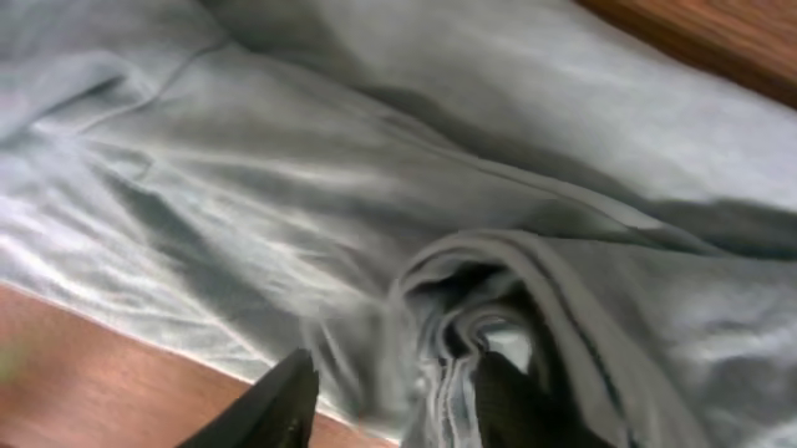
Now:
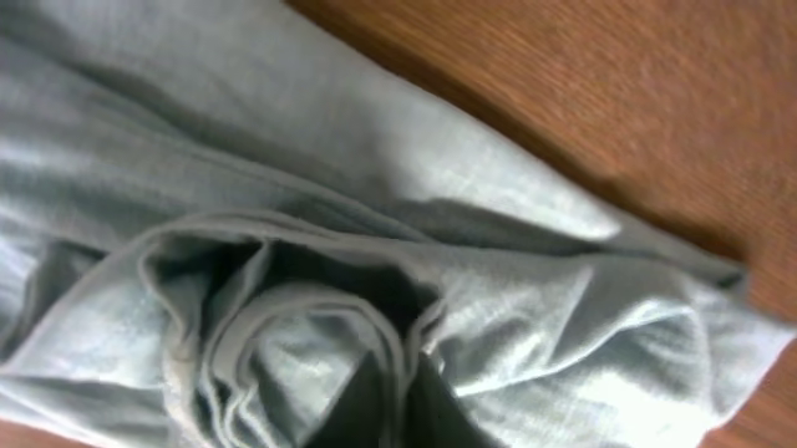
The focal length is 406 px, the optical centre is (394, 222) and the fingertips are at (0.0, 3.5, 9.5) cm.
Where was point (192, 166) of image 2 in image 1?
[479, 179]
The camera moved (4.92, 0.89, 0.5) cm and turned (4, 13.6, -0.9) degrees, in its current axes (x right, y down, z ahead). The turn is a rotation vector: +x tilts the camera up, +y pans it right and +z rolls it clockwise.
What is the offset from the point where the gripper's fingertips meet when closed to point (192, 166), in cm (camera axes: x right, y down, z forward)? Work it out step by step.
In image 1: (479, 179)
Lens distortion: small
With the camera's turn undone = (479, 179) rotated by (-4, -13.6, 0.9) degrees = (382, 209)
Disparity in x = 382 − 192 = 190 px
Pixels from centre = 382 − 394 = -12 px
Depth = (focal length × move right − pixels from centre × move ahead) / disparity = (406 × 4.92 − (-12) × 0.5) / 190 = (1997.52 − (-6)) / 190 = 2003.52 / 190 = 10.5 cm
Right of the camera = (x − centre x) × depth / focal length = (192 − 394) × 10.5 / 406 = -5.2 cm
Down from the camera = (y − centre y) × depth / focal length = (166 − 222) × 10.5 / 406 = -1.4 cm
From the fingertips = (right, down, depth) − fingertips = (-5.2, -1.4, 10.5) − (0.0, 3.5, 9.5) = (-5.2, -4.9, 1.0) cm
Is that point where the fingertips would close? no
